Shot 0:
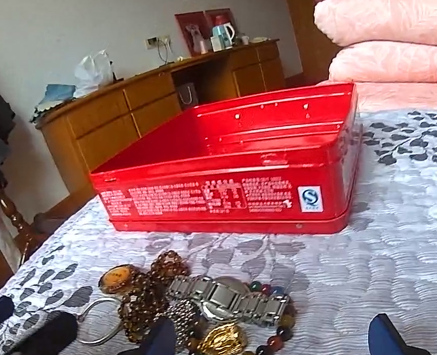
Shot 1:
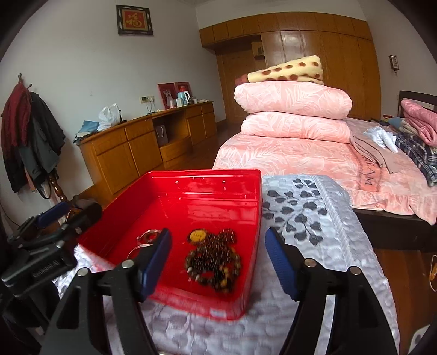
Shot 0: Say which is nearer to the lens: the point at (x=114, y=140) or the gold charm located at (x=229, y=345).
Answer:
gold charm located at (x=229, y=345)
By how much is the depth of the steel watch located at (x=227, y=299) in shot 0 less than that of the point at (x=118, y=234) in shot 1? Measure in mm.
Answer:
96
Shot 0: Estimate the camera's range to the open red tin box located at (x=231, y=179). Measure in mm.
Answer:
226
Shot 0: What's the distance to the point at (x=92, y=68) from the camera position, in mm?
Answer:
1667
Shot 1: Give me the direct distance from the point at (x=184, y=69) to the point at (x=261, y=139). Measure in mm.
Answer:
2737
